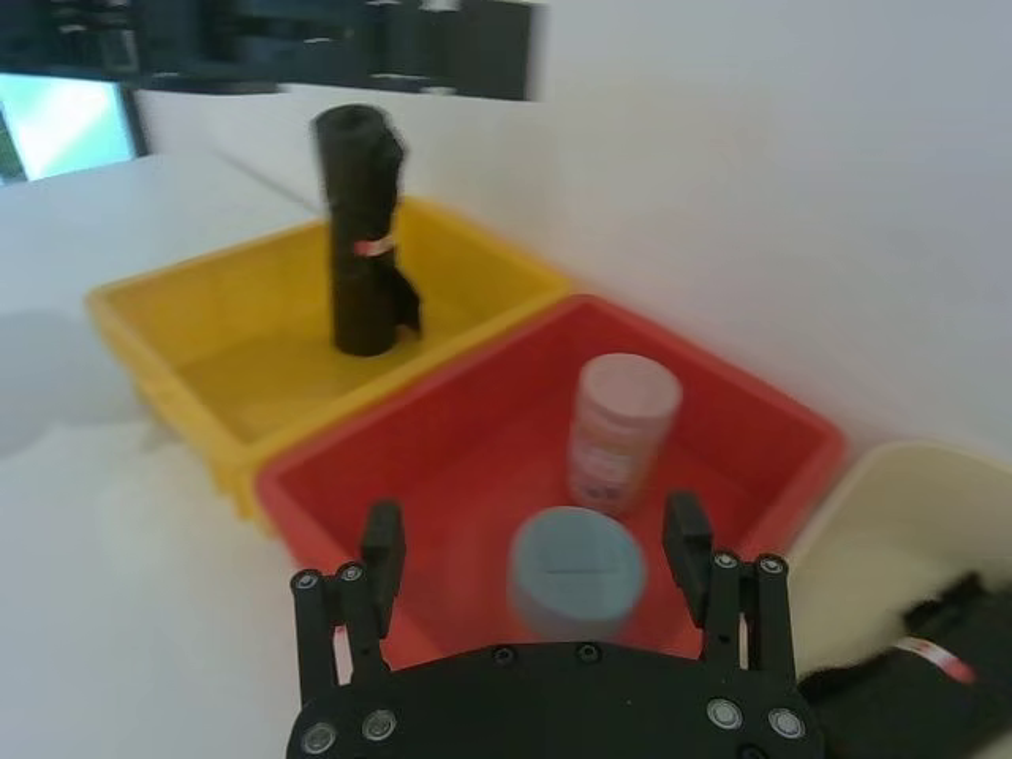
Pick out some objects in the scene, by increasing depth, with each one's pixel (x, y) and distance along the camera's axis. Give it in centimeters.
1. gray round container: [577, 573], 22.7 cm
2. white pink bottle: [626, 407], 30.4 cm
3. beige bin: [906, 521], 33.2 cm
4. black rolled umbrella: [361, 157], 33.5 cm
5. red bin: [476, 448], 37.9 cm
6. yellow bin: [231, 347], 42.3 cm

